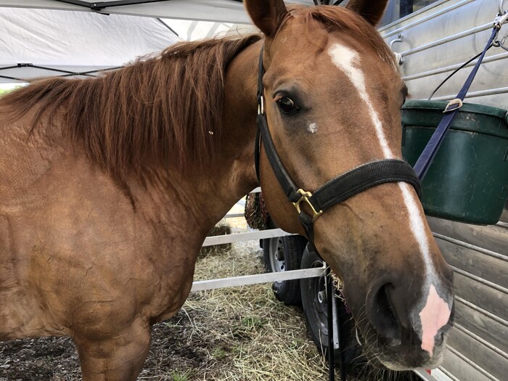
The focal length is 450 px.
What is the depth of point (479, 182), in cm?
107.4
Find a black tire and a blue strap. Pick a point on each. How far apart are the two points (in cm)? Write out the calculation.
Black tire: pixel (321, 313), depth ≈ 197.6 cm
Blue strap: pixel (448, 118), depth ≈ 105.4 cm
Gap in the image plane ≈ 72.6 cm
Depth gap = 197.6 − 105.4 = 92.2 cm
Total distance = √(gap in the image plane² + depth gap²) = √(72.6² + 92.2²) = 117.4 cm
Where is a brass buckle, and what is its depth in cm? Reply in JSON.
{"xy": [305, 199], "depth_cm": 85.8}
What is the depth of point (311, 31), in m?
0.900
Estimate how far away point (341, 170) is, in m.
0.797
